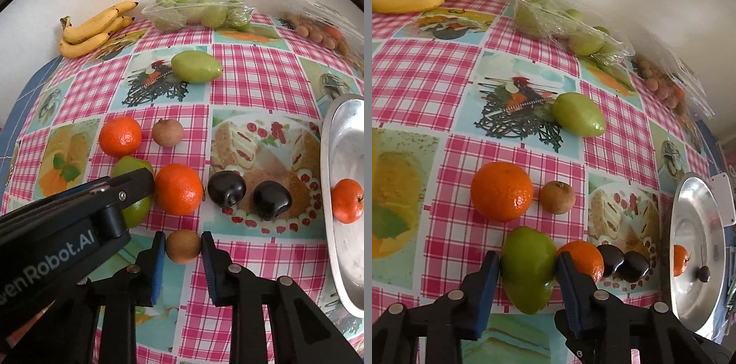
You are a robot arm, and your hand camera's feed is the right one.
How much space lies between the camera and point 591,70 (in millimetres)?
263

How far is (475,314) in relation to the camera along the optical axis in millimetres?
62

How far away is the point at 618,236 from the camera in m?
0.189

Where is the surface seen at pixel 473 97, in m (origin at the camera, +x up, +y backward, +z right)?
(0.079, -0.165, -0.071)

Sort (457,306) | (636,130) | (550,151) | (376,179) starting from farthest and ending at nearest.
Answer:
(636,130) → (550,151) → (376,179) → (457,306)

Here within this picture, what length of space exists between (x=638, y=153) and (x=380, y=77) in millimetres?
307

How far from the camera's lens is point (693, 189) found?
0.273 meters

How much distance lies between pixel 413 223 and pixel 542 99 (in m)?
0.167

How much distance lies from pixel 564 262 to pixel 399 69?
0.228 m

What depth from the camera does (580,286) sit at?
0.279 ft

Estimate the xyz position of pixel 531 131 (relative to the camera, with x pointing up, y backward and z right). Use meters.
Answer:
(0.046, -0.180, -0.020)

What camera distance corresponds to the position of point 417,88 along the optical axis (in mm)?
142

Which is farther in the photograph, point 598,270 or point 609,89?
point 609,89

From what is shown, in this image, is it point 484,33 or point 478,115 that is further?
point 484,33

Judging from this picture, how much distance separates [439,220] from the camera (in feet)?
0.398

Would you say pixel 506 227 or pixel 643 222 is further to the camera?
pixel 643 222

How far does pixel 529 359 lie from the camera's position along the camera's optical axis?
11.2cm

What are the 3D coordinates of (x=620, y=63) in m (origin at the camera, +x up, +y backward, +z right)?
(0.231, -0.336, 0.135)

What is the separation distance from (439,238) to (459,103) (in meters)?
0.115

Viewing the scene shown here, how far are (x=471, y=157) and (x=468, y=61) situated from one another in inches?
4.63

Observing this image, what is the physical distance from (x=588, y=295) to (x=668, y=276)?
0.508 ft

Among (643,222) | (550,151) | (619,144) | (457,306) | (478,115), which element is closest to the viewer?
(457,306)

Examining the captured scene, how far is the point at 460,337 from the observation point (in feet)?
0.180
